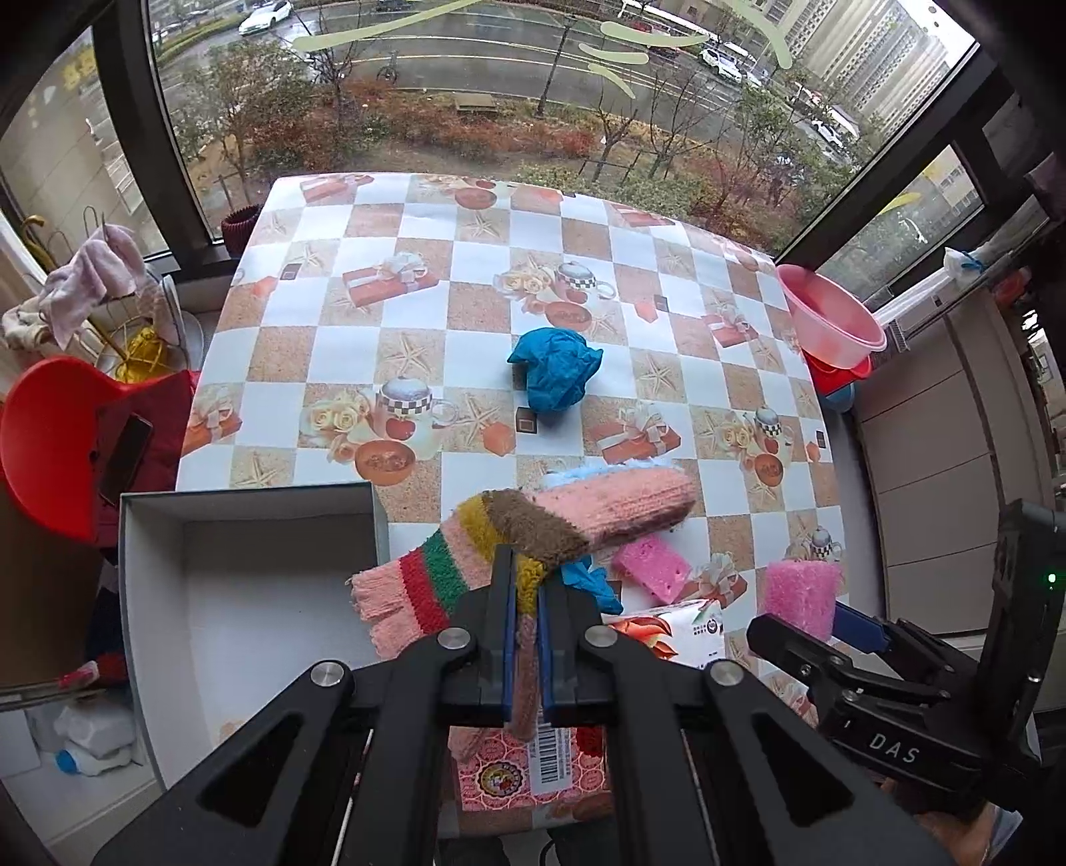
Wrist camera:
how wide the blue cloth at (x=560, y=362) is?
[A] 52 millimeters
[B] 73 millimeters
[B]

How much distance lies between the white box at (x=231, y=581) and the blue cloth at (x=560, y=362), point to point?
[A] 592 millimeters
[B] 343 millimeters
[B]

